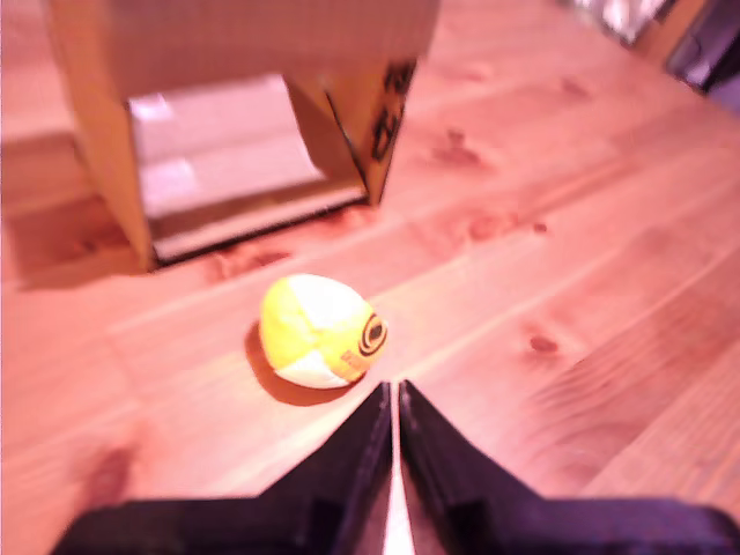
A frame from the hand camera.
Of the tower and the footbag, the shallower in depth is the footbag.
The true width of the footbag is 6 cm.
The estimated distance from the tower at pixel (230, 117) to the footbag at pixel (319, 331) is 16 cm.
